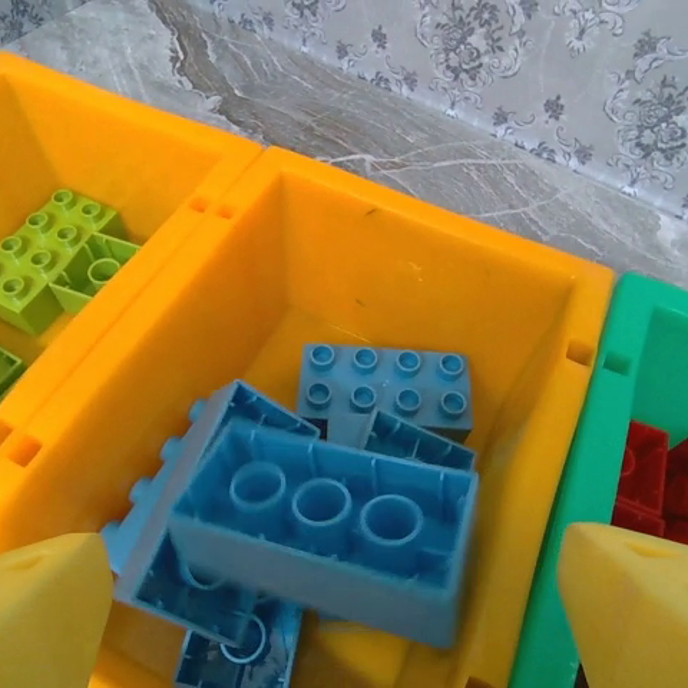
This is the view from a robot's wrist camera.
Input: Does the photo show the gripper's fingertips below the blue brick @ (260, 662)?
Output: no
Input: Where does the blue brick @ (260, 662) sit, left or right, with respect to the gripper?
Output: left
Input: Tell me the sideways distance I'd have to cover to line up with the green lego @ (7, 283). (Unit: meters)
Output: left: 0.13
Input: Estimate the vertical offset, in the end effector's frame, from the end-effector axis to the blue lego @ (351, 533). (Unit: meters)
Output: down: 0.03
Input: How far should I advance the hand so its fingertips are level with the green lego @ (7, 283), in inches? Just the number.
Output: 6
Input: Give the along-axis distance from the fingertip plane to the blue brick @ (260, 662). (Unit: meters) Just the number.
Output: 0.03
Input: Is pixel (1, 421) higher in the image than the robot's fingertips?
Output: yes
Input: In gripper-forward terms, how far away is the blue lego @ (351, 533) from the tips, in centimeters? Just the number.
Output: 3
